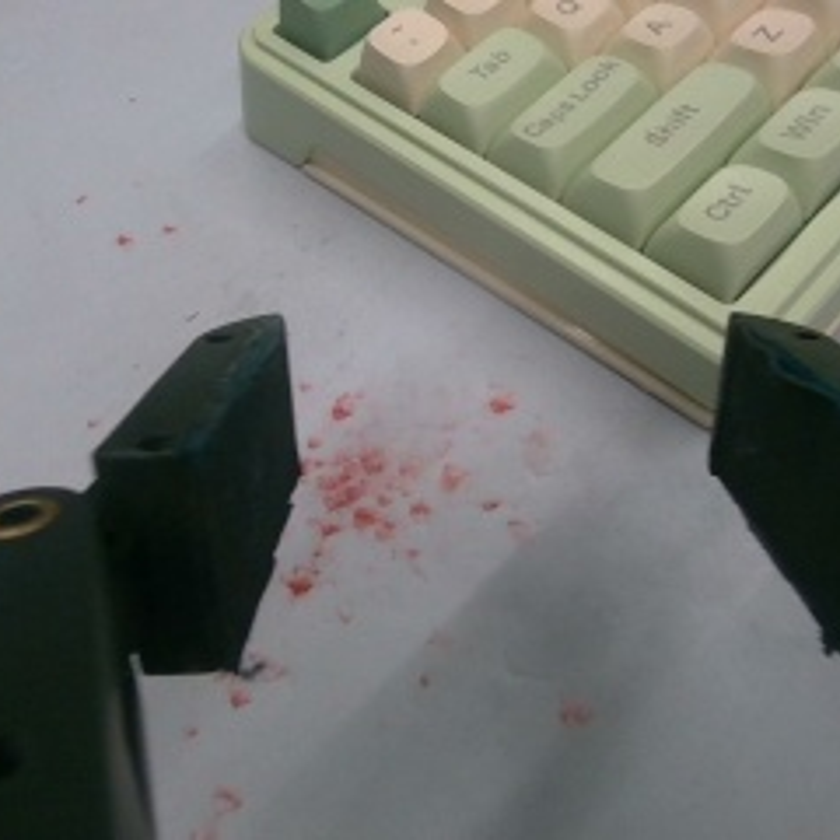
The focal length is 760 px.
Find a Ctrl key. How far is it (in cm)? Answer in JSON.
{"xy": [736, 222], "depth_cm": 12.4}
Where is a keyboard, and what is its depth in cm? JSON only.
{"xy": [673, 166], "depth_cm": 13.2}
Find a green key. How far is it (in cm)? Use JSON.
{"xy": [505, 75], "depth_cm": 14.8}
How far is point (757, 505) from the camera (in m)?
0.10
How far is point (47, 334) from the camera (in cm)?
17.8
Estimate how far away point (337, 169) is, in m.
0.18
